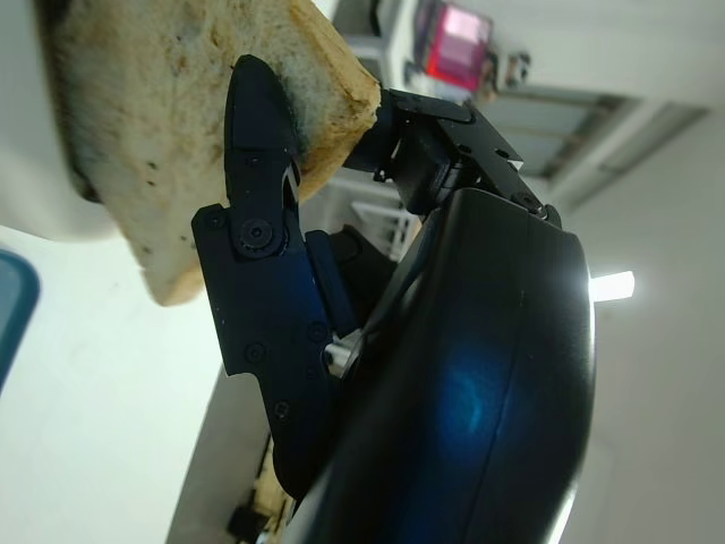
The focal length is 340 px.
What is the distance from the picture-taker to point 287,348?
0.07 meters

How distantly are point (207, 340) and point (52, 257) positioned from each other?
0.914 ft

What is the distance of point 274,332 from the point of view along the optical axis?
74mm

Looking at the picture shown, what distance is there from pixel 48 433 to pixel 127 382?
0.09 meters

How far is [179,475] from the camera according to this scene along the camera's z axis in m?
0.55

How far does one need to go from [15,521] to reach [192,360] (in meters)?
0.24

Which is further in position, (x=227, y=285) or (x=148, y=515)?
(x=148, y=515)

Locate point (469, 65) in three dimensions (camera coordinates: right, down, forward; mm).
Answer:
(460, -799, 1339)

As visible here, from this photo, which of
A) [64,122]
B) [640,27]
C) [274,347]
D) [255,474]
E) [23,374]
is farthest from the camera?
[255,474]

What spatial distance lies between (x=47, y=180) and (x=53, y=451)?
35.0cm

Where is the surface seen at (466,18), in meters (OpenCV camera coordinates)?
(0.430, -0.945, 1.284)

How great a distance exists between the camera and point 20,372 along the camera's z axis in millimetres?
282

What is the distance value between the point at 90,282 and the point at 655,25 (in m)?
3.51

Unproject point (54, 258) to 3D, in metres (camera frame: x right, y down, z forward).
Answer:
(-0.256, -0.008, 0.290)

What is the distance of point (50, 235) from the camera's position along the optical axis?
13.4 centimetres

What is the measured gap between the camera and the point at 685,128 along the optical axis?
3.21m

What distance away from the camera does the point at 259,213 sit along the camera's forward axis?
78mm

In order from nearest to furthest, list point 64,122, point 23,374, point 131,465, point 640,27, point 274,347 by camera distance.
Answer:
point 274,347 < point 64,122 < point 23,374 < point 131,465 < point 640,27

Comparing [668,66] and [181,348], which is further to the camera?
[668,66]

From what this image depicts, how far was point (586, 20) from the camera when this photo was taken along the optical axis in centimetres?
236.2

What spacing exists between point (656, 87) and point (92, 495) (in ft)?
13.46

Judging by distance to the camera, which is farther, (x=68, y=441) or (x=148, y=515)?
(x=148, y=515)

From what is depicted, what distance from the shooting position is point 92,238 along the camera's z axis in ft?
0.48
